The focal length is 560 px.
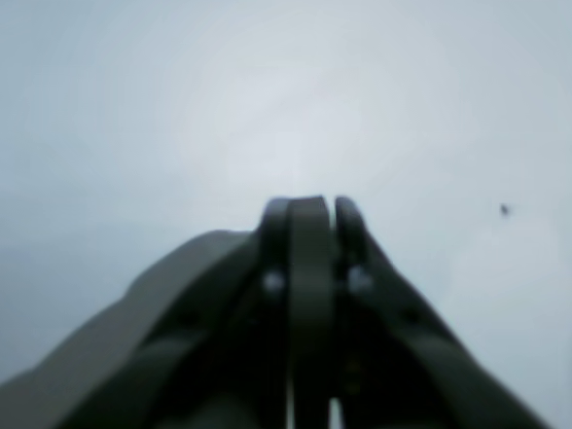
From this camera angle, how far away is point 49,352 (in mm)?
128

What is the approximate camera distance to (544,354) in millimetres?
155

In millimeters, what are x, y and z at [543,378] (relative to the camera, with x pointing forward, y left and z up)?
(154, -73, -47)

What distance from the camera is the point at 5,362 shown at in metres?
0.13

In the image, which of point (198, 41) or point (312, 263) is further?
point (198, 41)

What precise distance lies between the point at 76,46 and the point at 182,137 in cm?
3.1

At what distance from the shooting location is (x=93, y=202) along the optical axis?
132mm

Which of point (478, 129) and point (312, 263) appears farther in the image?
point (478, 129)

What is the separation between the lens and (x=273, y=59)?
0.470 feet

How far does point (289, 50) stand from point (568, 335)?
112 millimetres

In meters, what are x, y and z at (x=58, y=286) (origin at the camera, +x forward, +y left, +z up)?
(0.129, 0.052, -0.017)

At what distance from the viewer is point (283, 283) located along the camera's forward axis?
0.09 meters

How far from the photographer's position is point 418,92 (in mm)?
151

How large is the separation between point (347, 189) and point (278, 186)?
0.02 meters

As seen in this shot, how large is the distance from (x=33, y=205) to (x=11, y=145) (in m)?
0.01

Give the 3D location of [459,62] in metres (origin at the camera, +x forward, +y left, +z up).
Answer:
(0.154, -0.048, 0.042)

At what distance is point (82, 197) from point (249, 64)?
0.169ft

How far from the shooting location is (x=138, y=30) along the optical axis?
13.6 cm

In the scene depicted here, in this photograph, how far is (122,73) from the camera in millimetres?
135
